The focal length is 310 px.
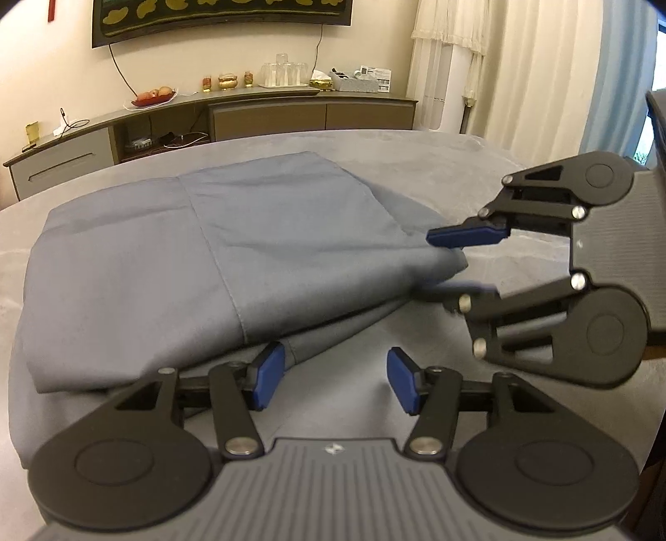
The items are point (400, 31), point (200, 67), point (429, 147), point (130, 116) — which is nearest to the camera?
point (429, 147)

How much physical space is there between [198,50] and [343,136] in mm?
1375

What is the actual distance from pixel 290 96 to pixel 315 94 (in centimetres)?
13.6

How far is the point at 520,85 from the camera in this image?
4.365ft

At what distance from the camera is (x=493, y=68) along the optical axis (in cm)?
142.1

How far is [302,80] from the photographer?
1.478m

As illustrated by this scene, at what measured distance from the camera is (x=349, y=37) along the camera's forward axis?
1.490 meters

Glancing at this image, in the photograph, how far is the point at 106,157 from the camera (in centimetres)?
108.5

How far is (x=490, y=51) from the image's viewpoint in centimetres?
137.0

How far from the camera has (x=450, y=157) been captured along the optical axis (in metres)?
0.543

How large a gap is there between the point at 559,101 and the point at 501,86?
0.406 meters

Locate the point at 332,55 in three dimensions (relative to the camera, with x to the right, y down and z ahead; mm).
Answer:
(-8, -1401, 1540)

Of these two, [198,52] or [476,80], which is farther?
[476,80]

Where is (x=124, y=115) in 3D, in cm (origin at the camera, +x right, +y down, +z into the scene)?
(-97.1, -77.4, 103.9)

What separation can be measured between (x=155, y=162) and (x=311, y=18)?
5.040 feet

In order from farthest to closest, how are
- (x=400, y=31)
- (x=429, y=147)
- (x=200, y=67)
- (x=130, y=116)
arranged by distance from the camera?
(x=400, y=31) > (x=200, y=67) > (x=130, y=116) > (x=429, y=147)

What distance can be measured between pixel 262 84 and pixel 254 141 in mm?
1340

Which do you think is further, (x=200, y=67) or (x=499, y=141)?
(x=499, y=141)

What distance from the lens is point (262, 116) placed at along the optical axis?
133.4cm

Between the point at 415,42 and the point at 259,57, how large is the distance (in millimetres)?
964

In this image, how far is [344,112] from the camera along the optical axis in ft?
4.909

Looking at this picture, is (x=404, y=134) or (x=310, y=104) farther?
(x=310, y=104)

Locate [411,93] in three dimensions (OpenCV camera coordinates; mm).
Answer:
(490, -1202, 1667)
